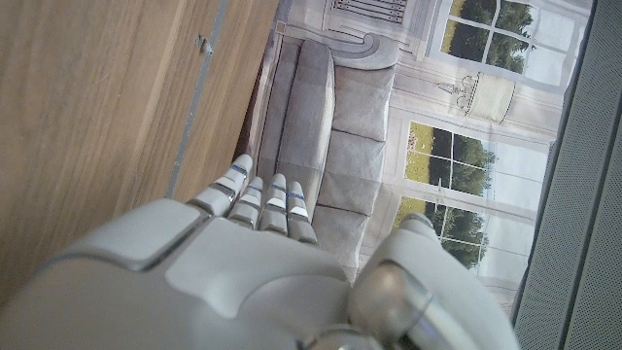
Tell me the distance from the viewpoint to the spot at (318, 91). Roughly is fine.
22in

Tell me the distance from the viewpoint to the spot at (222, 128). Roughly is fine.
17in

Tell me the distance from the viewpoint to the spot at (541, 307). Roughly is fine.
42in

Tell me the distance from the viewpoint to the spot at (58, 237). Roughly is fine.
7in

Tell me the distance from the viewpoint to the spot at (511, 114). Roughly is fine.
24in

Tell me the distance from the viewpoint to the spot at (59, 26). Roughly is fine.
5in

